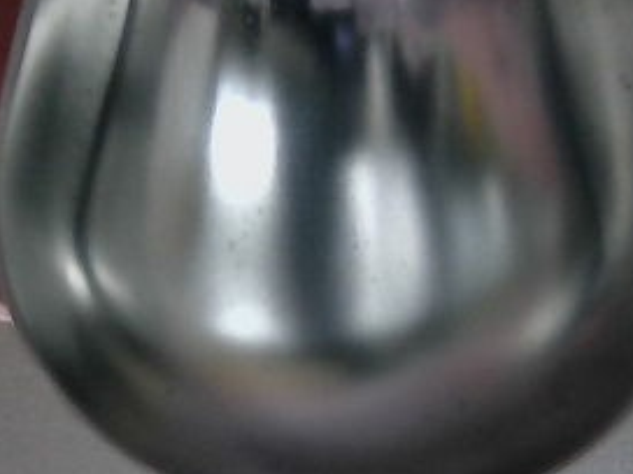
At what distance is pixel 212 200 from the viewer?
14.6cm

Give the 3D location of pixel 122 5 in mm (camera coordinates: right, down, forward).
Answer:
(-28, -33, 155)

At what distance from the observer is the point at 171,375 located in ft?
0.453

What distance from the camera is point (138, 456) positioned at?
13.7 centimetres

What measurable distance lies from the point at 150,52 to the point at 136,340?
42mm

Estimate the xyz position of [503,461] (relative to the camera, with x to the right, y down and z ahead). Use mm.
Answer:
(24, 29, 140)

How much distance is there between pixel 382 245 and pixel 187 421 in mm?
35

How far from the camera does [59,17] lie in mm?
155

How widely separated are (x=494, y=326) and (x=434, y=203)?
0.062 feet

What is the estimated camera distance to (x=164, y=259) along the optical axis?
14.4 centimetres

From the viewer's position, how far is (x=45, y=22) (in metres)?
0.155

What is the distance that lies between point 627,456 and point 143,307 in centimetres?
26.1

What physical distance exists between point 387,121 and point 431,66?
1.2 centimetres

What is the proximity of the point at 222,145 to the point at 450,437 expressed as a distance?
0.163 ft

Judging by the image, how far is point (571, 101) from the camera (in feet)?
0.529

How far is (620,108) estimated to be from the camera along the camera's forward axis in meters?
0.162

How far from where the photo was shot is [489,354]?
5.65 inches

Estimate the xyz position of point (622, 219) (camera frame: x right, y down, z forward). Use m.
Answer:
(0.043, -0.002, 0.155)
